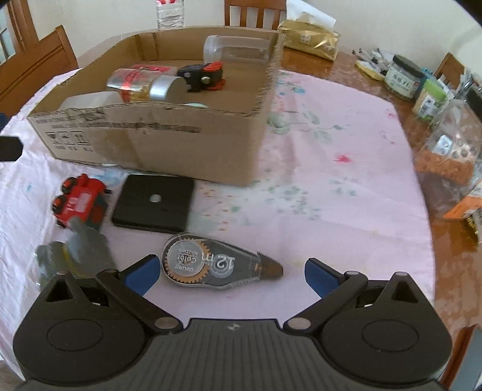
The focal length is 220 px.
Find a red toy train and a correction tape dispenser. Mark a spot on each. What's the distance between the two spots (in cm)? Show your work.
Red toy train: at (80, 201), depth: about 15.4 cm
Correction tape dispenser: at (211, 265), depth: about 15.0 cm
Offset across the image: about 12.0 cm
Depth offset = 15.4 - 15.0 = 0.4 cm
Total distance = sqrt(offset across the image^2 + depth offset^2) = sqrt(12.0^2 + 0.4^2) = 12.0 cm
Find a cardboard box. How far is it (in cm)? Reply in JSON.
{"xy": [157, 144], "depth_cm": 16.0}
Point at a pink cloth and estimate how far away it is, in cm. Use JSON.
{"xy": [331, 186], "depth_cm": 19.6}
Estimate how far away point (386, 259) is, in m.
0.159
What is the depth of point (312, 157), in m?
0.214
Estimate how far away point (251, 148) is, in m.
0.147
